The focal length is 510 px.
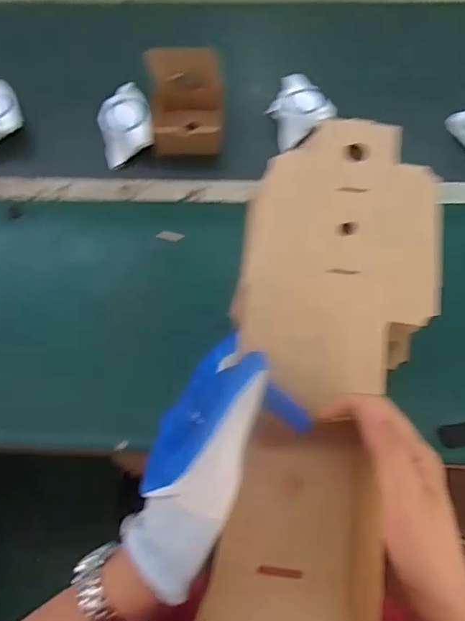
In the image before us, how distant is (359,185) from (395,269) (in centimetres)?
11.1

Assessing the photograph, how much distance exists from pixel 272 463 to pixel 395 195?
0.344 m

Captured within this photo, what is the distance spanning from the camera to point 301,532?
348 mm

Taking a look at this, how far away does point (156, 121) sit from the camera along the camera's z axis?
780 mm

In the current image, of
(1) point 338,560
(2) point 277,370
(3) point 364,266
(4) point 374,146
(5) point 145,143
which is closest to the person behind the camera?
(1) point 338,560

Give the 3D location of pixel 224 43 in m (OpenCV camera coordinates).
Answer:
(-0.017, -0.587, 1.106)

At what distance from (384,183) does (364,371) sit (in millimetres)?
224

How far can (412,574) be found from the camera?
292 mm

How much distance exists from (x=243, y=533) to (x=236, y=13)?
3.538 ft

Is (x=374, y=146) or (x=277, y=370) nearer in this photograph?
(x=277, y=370)

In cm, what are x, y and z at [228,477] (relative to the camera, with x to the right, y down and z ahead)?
(-0.2, 9.8, 30.1)

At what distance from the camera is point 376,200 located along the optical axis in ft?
1.830

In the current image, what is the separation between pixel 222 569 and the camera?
0.338 metres

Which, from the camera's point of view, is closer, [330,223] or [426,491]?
[426,491]

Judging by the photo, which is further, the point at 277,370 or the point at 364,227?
the point at 364,227

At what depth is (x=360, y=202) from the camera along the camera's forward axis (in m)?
0.560

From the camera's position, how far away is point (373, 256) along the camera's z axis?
0.533 m

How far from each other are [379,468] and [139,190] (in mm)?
556

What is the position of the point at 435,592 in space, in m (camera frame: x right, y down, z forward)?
(0.114, 0.158, 0.285)

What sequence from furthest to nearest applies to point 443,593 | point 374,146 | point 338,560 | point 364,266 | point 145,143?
point 145,143
point 374,146
point 364,266
point 338,560
point 443,593

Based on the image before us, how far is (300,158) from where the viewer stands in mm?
584

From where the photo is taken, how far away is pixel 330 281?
52.3 cm

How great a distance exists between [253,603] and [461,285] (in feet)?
1.855
